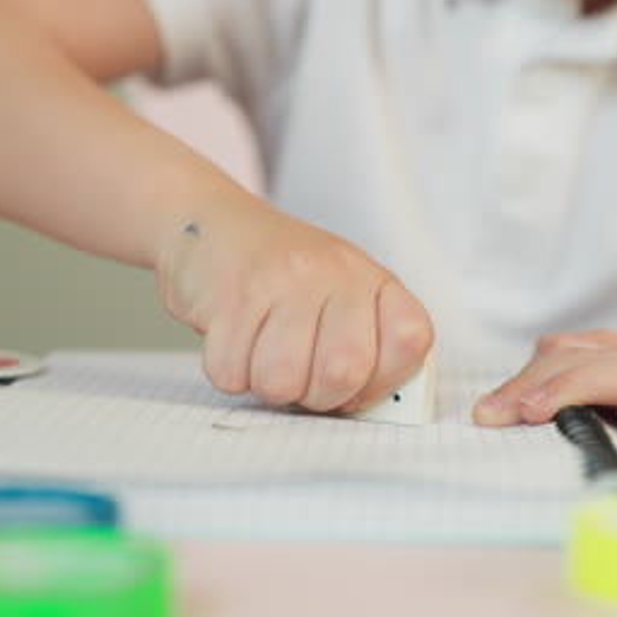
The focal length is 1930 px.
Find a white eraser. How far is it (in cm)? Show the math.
Location: (406, 401)
Edges: (353, 418), (432, 384)
Size in pixels = sqrt((432 - 353)**2 + (418 - 384)**2) = 86 px
Physical size ~ 2.7 cm
Distance = focal length * physical size / size in pixels = 1930 * 2.7 / 86 = 60.6 cm
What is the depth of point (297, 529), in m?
0.50
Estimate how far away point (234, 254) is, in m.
0.63
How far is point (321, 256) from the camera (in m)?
0.62
